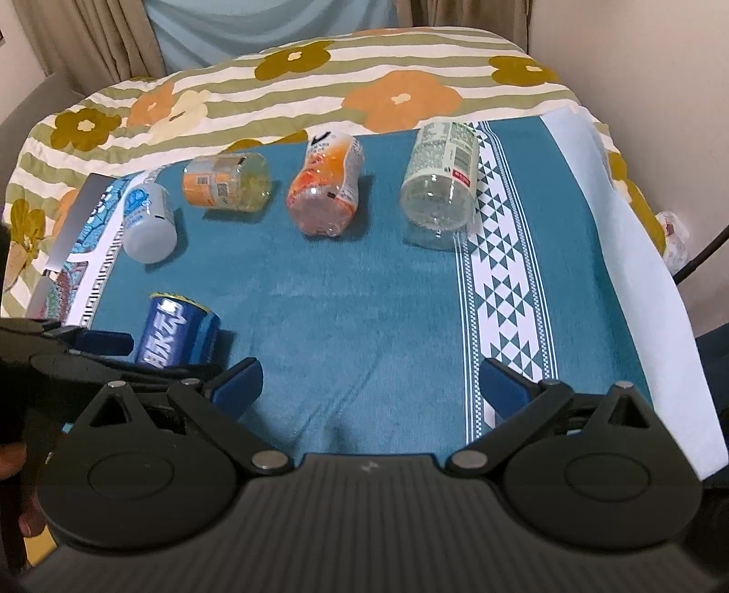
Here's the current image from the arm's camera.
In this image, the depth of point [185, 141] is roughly 0.81 m.
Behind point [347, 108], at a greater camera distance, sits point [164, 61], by 0.48 m.
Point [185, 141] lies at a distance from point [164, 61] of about 0.98 m.
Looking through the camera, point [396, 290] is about 0.27 m away.
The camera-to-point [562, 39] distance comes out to 0.80 m.
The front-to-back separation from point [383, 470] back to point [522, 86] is 0.65 m.
